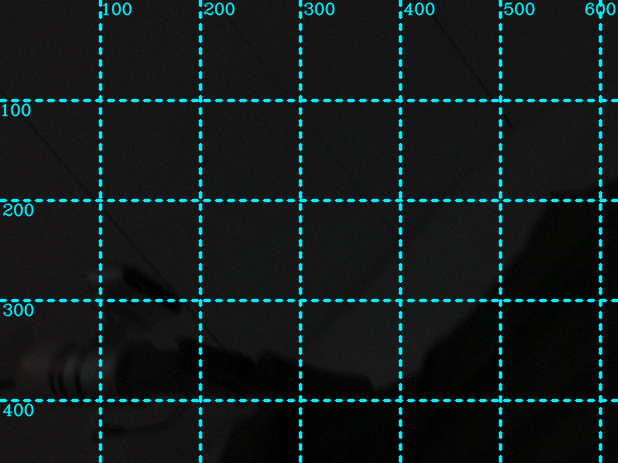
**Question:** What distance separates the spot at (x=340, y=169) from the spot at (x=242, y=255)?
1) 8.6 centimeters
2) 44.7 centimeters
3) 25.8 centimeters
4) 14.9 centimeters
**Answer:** 3

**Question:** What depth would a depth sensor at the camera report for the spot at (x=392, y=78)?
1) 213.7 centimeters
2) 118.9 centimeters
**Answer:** 2

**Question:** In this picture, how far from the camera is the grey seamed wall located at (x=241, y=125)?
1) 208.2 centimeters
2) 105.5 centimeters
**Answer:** 2

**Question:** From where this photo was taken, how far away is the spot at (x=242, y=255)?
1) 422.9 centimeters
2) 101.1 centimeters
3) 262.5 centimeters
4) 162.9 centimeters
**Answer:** 2

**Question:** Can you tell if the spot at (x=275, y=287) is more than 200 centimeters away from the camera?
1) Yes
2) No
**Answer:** 2

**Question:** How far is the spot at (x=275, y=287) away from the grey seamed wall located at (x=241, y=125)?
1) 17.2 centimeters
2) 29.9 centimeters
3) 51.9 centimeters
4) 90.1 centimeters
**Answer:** 2

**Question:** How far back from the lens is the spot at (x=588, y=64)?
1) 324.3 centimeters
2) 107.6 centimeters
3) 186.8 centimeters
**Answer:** 2

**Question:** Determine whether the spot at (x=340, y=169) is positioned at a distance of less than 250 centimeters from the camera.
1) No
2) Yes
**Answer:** 2

